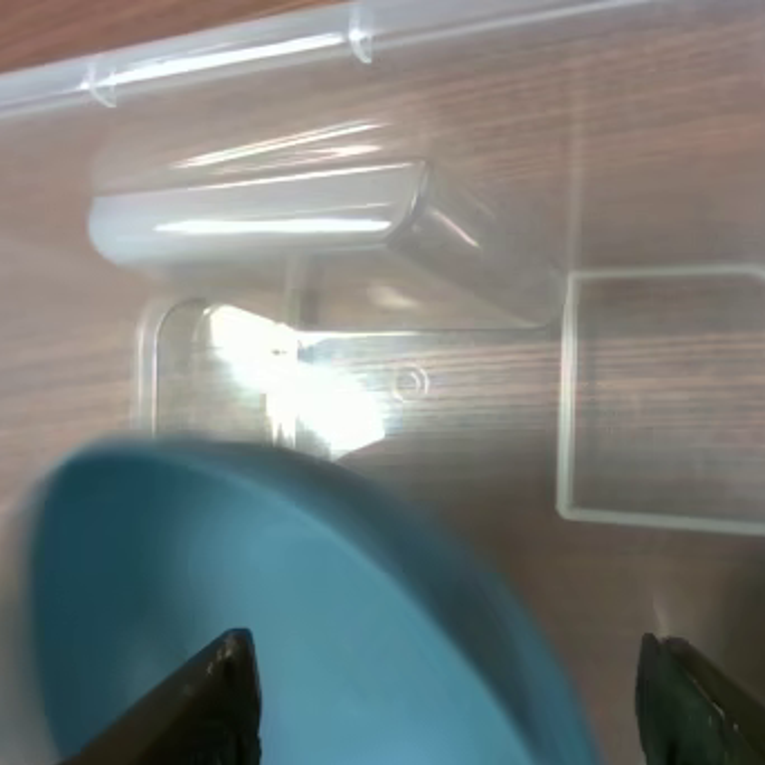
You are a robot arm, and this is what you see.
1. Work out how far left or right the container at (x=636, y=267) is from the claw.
right: 5.0 centimeters
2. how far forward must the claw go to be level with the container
14.5 centimeters
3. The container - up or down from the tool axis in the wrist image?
up
